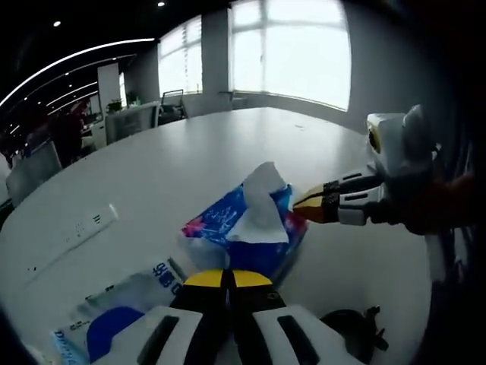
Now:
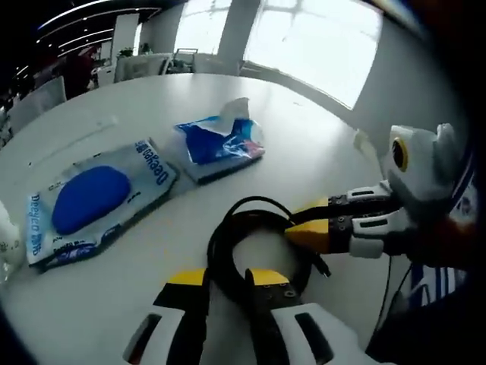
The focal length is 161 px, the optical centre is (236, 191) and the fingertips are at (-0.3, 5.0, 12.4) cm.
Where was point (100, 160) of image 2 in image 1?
[116, 293]
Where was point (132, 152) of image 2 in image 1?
[153, 285]
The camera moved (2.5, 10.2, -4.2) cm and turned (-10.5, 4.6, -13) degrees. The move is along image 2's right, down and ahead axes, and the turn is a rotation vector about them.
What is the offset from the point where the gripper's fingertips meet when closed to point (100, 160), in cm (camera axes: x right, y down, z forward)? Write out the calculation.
In image 1: (116, 293)
Lens distortion: too large to triangulate
Depth ≈ 16.0 cm
Right of the camera ≈ -18.7 cm
Down from the camera ≈ -4.3 cm
From the fingertips = (right, down, depth) - fingertips = (-18.7, -4.3, 16.0) - (-0.3, 5.0, 12.4) = (-18.4, -9.3, 3.6) cm
Between the fingers? no
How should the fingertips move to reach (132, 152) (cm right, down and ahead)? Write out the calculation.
In image 1: (153, 285)
Lens distortion: too large to triangulate
Depth ≈ 17.9 cm
Right of the camera ≈ -13.9 cm
Down from the camera ≈ -5.2 cm
From the fingertips = (right, down, depth) - fingertips = (-13.9, -5.2, 17.9) - (-0.3, 5.0, 12.4) = (-13.6, -10.2, 5.5) cm
Between the fingers? no
